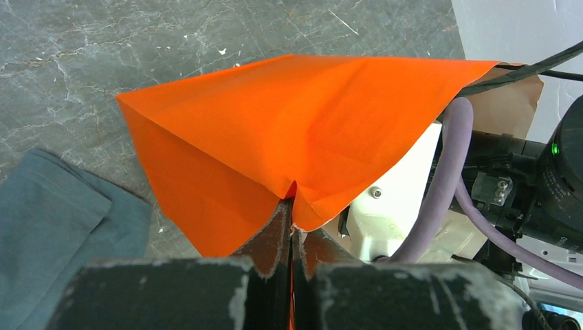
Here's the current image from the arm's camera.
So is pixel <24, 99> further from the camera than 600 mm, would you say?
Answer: No
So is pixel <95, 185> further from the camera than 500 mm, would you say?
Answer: No
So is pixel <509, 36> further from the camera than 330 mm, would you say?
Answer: Yes
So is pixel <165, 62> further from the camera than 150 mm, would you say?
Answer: Yes
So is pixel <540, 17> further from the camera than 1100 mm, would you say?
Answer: No
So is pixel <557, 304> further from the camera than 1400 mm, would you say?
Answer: No
